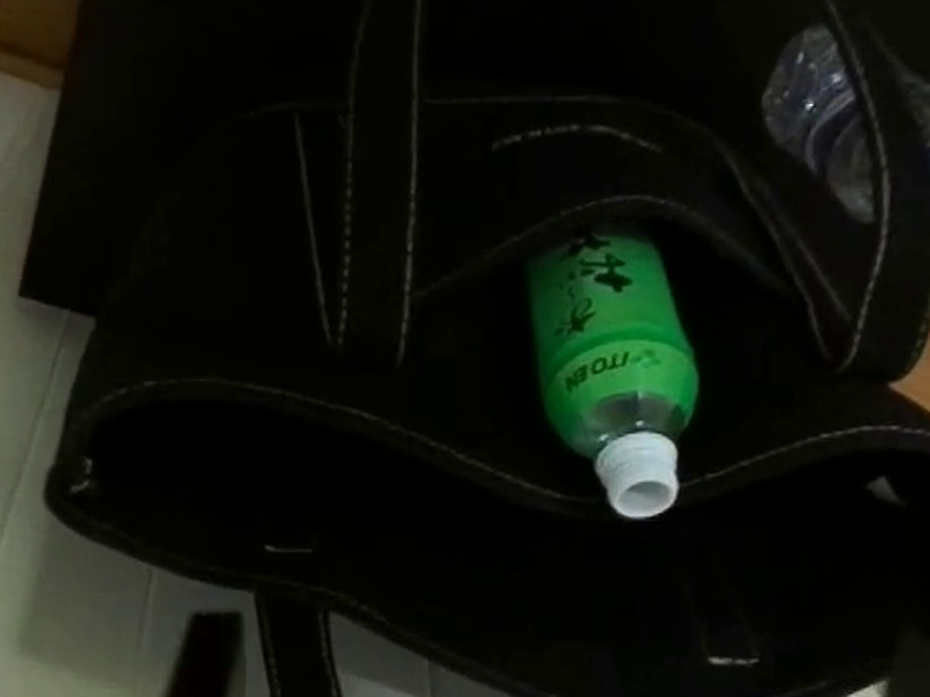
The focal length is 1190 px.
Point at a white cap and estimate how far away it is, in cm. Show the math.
Pixel: (640, 461)
Opposite edges: (630, 436), (650, 516)
Size in the image = √((650 - 630)² + (516 - 436)²) = 82 px
Physical size ≈ 3.3 cm
Distance = focal length × physical size / size in the image = 1190 × 3.3 / 82 = 47.9 cm
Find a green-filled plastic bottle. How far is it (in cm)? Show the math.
Pixel: (611, 342)
Opposite edges: (545, 392), (692, 355)
Size in the image = √((692 - 545)² + (392 - 355)²) = 152 px
Physical size ≈ 6.2 cm
Distance = focal length × physical size / size in the image = 1190 × 6.2 / 152 = 48.5 cm
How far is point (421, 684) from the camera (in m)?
0.675
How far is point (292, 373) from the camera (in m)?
0.472
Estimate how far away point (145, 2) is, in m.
0.660
